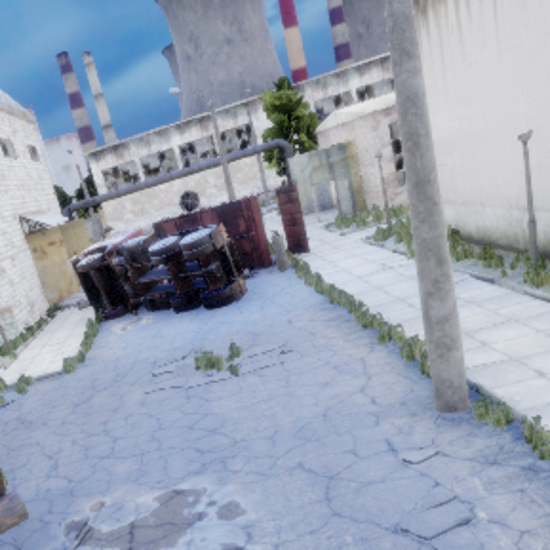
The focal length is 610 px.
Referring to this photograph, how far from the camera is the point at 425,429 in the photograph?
9.84 metres

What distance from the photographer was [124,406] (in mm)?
14136

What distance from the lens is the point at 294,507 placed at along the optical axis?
27.3 feet

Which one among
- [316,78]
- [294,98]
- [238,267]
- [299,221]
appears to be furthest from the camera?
[316,78]

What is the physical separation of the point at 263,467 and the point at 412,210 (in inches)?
175

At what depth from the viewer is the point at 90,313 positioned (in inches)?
1141

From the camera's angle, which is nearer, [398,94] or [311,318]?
[398,94]

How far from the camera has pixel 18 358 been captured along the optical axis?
2269cm

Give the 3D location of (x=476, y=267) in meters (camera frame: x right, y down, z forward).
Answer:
(5.50, 0.01, 19.38)

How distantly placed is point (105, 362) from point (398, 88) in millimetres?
12568

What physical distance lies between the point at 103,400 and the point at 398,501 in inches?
359

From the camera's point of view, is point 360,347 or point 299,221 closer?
point 360,347

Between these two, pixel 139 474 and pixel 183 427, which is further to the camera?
pixel 183 427

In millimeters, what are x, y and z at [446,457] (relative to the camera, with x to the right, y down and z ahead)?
(2376, 2621, 8964)

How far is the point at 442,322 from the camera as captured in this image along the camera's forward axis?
10.1 metres

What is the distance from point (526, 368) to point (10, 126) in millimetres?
32748

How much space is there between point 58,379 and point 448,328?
12.5m

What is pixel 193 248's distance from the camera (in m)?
21.9

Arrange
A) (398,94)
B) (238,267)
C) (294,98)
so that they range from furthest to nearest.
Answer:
(294,98)
(238,267)
(398,94)

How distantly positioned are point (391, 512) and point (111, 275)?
19.9 meters

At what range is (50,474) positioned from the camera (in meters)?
11.0

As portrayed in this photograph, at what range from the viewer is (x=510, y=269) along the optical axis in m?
18.2

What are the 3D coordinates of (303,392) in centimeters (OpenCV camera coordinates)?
(55, 242, 1256)
